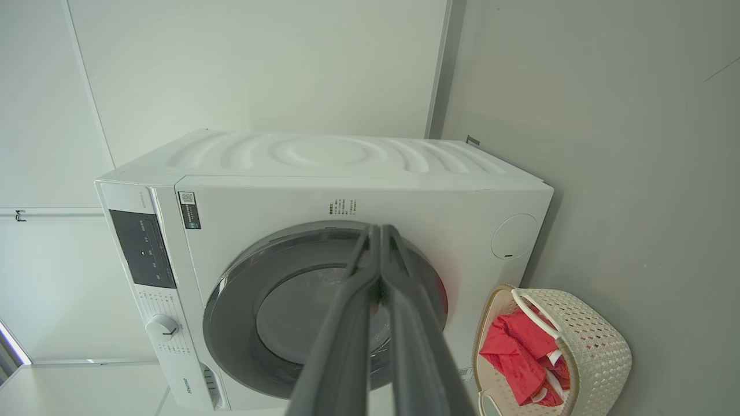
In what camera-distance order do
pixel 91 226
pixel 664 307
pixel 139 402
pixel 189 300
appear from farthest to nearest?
pixel 139 402
pixel 91 226
pixel 189 300
pixel 664 307

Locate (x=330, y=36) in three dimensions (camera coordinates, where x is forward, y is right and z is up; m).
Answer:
(0.808, -0.111, 0.491)

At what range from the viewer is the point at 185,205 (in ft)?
1.212

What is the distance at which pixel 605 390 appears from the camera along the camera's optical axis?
0.345m

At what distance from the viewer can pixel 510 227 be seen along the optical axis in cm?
50.0

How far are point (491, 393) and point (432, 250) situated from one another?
0.310 meters

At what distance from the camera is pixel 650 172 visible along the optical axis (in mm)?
353

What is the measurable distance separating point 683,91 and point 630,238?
196 mm

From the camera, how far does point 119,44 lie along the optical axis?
2.396ft

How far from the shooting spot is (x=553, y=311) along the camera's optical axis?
39.6cm

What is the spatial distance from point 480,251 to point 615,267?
0.641 ft

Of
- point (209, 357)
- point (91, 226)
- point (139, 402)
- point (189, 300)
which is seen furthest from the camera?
point (139, 402)

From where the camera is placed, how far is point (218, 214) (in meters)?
0.382

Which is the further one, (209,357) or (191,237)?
(209,357)

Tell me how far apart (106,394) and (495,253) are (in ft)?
4.583

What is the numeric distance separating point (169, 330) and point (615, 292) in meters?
0.707

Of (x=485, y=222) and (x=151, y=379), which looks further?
(x=151, y=379)

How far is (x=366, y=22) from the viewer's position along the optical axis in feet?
2.630

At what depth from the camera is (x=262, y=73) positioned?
820mm

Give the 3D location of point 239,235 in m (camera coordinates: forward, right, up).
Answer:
(0.401, -0.184, -0.041)

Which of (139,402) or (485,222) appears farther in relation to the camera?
(139,402)

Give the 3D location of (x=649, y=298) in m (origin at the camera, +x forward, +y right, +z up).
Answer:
(0.369, 0.381, -0.125)

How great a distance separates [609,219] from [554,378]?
261mm
